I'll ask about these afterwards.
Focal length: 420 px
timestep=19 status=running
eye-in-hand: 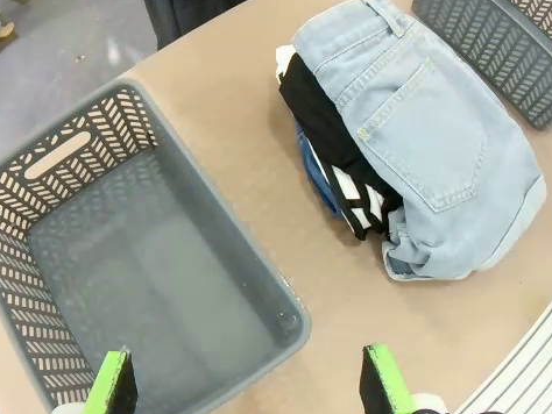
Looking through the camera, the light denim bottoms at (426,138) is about 371mm away.
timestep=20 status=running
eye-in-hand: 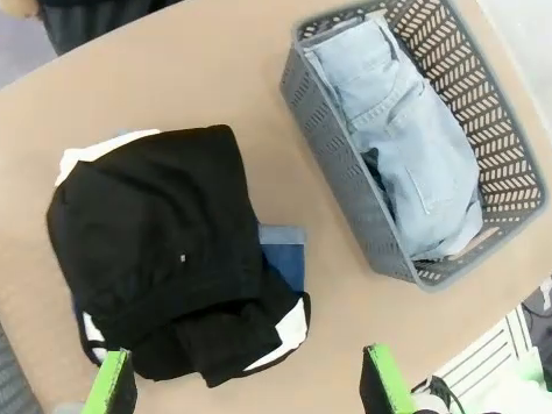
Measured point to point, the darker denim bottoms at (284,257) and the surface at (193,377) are 177mm apart.
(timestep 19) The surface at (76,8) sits 1767mm from the camera.
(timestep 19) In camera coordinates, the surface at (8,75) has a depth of 1626mm.
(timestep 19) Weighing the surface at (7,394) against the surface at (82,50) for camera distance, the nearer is the surface at (7,394).
